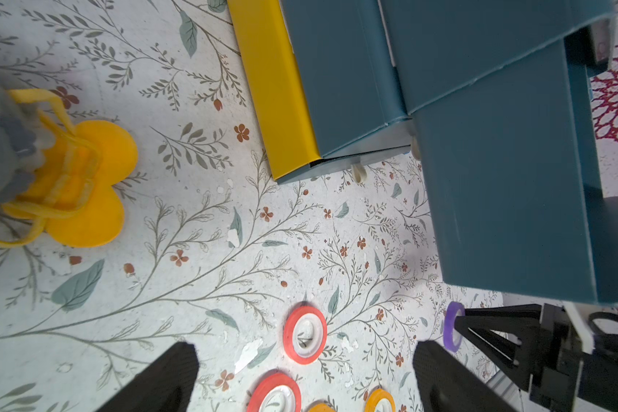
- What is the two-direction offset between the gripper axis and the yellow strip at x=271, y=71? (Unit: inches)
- Move the gripper 1.3 in left and 3.8 in up.
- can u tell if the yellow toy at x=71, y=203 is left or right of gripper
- Confirmed: left.
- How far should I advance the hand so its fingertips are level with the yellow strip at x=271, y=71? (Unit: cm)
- 17.8 cm or so.
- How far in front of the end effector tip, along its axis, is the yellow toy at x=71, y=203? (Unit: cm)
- 7.7 cm ahead.
